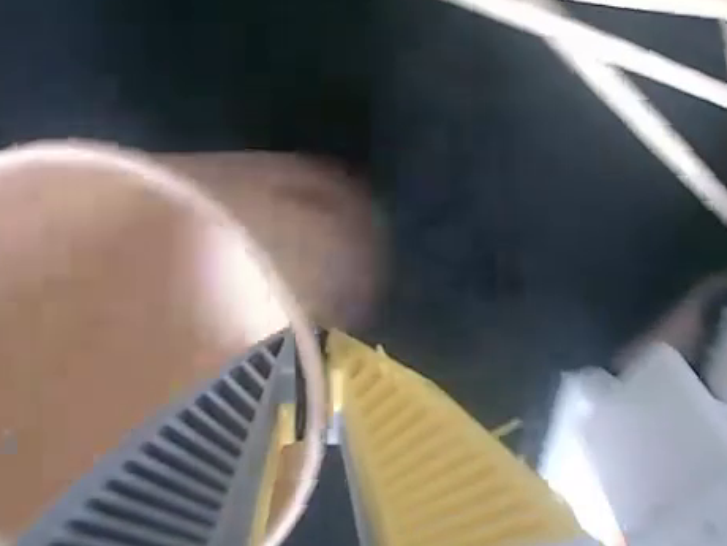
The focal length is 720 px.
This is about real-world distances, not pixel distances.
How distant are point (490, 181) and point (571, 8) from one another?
0.050 metres

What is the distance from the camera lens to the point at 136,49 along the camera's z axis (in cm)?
18.0

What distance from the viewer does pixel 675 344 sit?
23.7 centimetres

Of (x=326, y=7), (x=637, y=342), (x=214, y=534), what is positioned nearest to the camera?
(x=214, y=534)

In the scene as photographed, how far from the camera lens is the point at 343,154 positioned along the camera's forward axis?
198 mm

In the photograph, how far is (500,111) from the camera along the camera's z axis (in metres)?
0.195

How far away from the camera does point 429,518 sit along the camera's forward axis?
9.1cm

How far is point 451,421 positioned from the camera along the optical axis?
10.9 centimetres

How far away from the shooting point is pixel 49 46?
0.581 ft

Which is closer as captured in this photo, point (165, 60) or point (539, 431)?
point (165, 60)

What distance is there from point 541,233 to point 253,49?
0.323 feet

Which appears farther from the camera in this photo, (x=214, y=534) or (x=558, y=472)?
(x=558, y=472)

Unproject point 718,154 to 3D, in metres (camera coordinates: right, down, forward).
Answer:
(0.102, -0.034, 0.205)

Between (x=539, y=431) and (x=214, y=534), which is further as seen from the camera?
(x=539, y=431)

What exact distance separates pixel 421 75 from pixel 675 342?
12.5 centimetres

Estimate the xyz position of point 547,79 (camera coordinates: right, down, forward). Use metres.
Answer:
(0.050, -0.052, 0.192)

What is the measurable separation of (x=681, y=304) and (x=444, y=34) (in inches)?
4.62

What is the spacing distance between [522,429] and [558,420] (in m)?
0.013

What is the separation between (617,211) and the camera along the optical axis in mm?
212

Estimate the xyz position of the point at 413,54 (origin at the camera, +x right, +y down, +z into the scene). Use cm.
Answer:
(1.3, -5.7, 18.5)

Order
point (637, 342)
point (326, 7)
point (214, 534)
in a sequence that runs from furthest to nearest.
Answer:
point (637, 342) → point (326, 7) → point (214, 534)

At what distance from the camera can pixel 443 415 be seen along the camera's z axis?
0.111 m

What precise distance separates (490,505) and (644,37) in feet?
0.476
